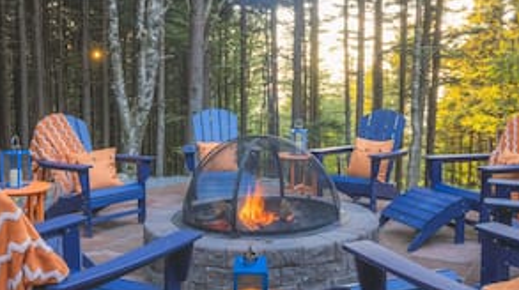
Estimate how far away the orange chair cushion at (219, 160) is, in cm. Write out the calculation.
Edges: (198, 156), (237, 156)
Actual size ~ 26.4 cm
Size in pixels = 237 - 198 = 39 px
Focal length ~ 470 px
Distance = focal length * actual size / size in pixels = 470 * 26.4 / 39 = 318.2 cm
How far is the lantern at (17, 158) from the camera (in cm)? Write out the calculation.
Edges: (14, 135), (14, 187)
Actual size ~ 35.7 cm
Size in pixels = 187 - 135 = 52 px
Distance = focal length * actual size / size in pixels = 470 * 35.7 / 52 = 322.7 cm
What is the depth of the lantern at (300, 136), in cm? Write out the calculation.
Edges: (301, 119), (300, 149)
Actual size ~ 28.6 cm
Size in pixels = sqrt((301 - 300)**2 + (149 - 119)**2) = 30 px
Distance = focal length * actual size / size in pixels = 470 * 28.6 / 30 = 448.1 cm
